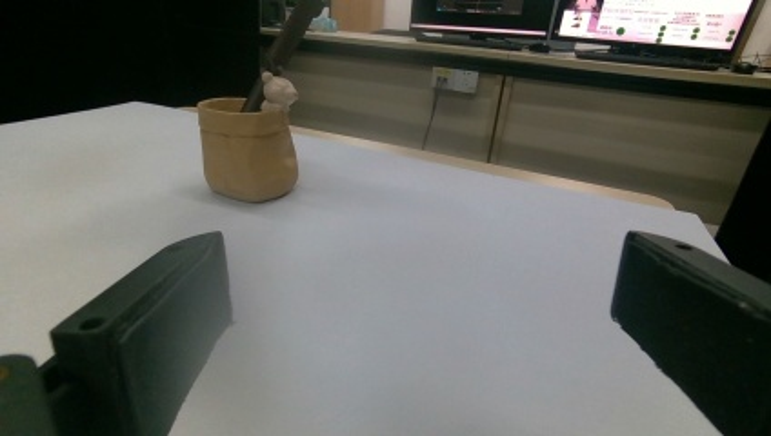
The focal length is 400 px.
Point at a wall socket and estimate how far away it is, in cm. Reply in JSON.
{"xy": [451, 79], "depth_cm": 143.8}
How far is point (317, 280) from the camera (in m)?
0.256
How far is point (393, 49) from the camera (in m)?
1.507
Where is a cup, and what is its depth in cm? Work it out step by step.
Location: (250, 158)
Edge pixels: (202, 153), (292, 144)
Span in the image = sqrt((292 - 202)^2 + (153 - 144)^2) = 90 px
Actual span ≈ 7.8 cm
Depth = focal length * actual span / span in the image = 400 * 7.8 / 90 = 34.7 cm
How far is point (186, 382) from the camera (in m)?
0.070
